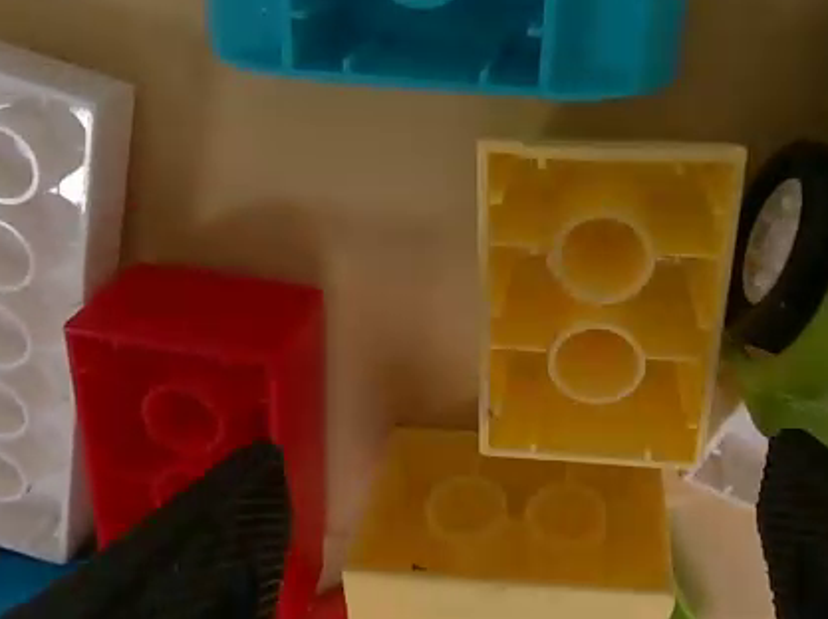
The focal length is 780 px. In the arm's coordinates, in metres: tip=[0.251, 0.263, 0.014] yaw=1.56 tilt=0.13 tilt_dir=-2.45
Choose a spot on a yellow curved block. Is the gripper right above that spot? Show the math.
Yellow curved block: pixel (511, 558)
Spot straight below the gripper: (536, 399)
Error right in the image ≈ -0.004 m
Error up in the image ≈ -0.027 m
Image right, in the arm's axes = (cos(yaw), sin(yaw)) = (cos(1.56), sin(1.56)) = (0.011, 1.000)
Image up, in the arm's axes = (-sin(yaw), cos(yaw)) = (-1.000, 0.011)
Move = error right × image right + error up × image up = -0.004 × (0.011, 1.000) + (-0.027) × (-1.000, 0.011) = (0.027, -0.004) m
New position = tip + move = (0.251, 0.263) + (0.027, -0.004) = (0.278, 0.259) m
Length of the move = √(0.027² + (-0.004)²) = 0.027 m
Lined up (within 0.02 m)? 0.027 ≥ 0.02, so no
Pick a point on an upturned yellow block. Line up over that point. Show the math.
Upturned yellow block: pixel (596, 306)
Spot straight below the gripper: (536, 399)
Error right in the image ≈ 0.008 m
Error up in the image ≈ 0.014 m
Image right, in the arm's axes = (cos(yaw), sin(yaw)) = (cos(1.56), sin(1.56)) = (0.011, 1.000)
Image up, in the arm's axes = (-sin(yaw), cos(yaw)) = (-1.000, 0.011)
Move = error right × image right + error up × image up = 0.008 × (0.011, 1.000) + 0.014 × (-1.000, 0.011) = (-0.014, 0.008) m
New position = tip + move = (0.251, 0.263) + (-0.014, 0.008) = (0.237, 0.271) m
Length of the move = √((-0.014)² + 0.008²) = 0.016 m
Lined up to begin with (within 0.02 m)? 0.016 < 0.02, so yes
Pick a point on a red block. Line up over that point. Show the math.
Red block: pixel (199, 399)
Spot straight below the gripper: (536, 399)
Error right in the image ≈ -0.051 m
Error up in the image ≈ -0.004 m
Image right, in the arm's axes = (cos(yaw), sin(yaw)) = (cos(1.56), sin(1.56)) = (0.011, 1.000)
Image up, in the arm's axes = (-sin(yaw), cos(yaw)) = (-1.000, 0.011)
Move = error right × image right + error up × image up = -0.051 × (0.011, 1.000) + (-0.004) × (-1.000, 0.011) = (0.003, -0.051) m
New position = tip + move = (0.251, 0.263) + (0.003, -0.051) = (0.254, 0.212) m
Length of the move = √(0.003² + (-0.051)²) = 0.051 m
Lined up to begin with (within 0.02 m)? 0.051 ≥ 0.02, so no
